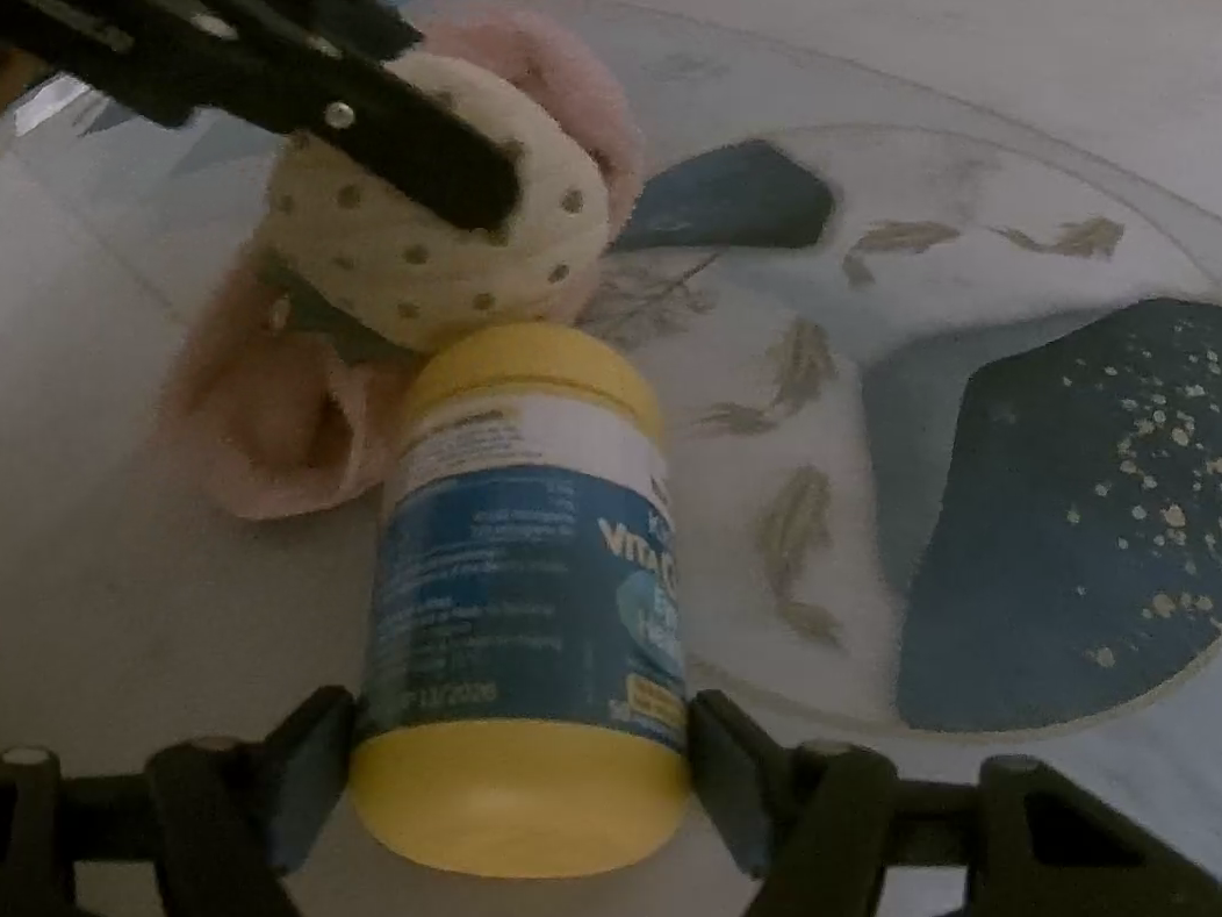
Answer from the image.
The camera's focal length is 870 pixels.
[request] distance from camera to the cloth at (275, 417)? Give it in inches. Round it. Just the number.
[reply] 9
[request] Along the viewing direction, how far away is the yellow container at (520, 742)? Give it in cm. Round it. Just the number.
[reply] 12
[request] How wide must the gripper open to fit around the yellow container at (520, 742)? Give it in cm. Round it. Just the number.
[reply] 5
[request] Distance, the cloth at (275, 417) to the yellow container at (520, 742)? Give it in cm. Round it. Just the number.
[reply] 15
